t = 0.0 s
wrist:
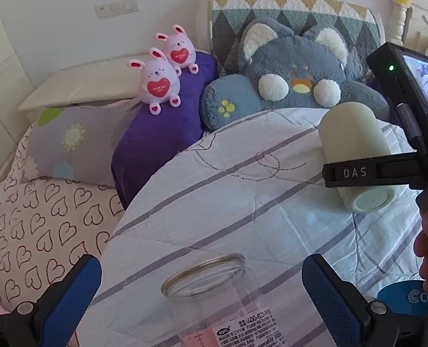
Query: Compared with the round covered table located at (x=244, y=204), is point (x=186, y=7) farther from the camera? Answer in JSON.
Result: {"answer": true}
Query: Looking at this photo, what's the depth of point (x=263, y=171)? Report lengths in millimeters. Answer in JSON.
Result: {"answer_mm": 271}
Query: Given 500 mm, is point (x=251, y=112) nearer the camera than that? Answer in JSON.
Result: {"answer": false}
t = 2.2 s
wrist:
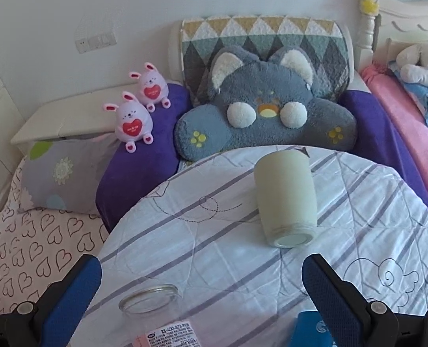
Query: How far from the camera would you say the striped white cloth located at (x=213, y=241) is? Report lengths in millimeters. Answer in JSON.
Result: {"answer_mm": 304}
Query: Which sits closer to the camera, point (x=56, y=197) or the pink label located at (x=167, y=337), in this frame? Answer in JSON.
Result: {"answer": "pink label located at (x=167, y=337)"}
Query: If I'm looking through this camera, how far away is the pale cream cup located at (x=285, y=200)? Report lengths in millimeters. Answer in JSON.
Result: {"answer_mm": 267}
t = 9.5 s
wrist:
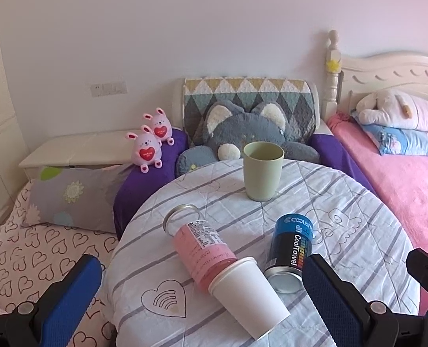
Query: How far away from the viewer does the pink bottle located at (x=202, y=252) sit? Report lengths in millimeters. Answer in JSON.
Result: {"answer_mm": 306}
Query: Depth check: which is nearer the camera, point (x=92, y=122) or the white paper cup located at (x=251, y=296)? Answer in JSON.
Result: {"answer": "white paper cup located at (x=251, y=296)"}
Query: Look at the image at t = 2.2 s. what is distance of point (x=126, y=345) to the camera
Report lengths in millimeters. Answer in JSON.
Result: {"answer_mm": 214}
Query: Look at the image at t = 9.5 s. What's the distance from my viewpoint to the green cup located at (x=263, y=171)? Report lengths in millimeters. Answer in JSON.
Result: {"answer_mm": 444}
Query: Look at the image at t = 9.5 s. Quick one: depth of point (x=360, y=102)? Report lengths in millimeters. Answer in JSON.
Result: {"answer_mm": 1128}
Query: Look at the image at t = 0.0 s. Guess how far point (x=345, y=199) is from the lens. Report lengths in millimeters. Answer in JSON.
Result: {"answer_mm": 209}
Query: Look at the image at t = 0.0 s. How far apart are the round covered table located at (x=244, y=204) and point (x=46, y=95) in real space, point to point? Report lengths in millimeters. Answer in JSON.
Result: {"answer_mm": 1338}
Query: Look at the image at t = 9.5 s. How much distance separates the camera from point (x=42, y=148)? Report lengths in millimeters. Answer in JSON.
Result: {"answer_mm": 1405}
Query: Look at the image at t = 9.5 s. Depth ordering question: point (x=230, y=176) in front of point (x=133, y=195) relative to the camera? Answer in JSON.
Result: {"answer": true}
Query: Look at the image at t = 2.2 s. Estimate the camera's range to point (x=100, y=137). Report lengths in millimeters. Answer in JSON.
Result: {"answer_mm": 947}
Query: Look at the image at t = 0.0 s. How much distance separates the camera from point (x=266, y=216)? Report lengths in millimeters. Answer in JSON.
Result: {"answer_mm": 235}
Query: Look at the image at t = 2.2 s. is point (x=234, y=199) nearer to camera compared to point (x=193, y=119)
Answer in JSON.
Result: {"answer": true}
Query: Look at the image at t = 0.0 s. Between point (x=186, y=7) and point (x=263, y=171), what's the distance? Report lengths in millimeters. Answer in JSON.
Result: {"answer_mm": 1012}
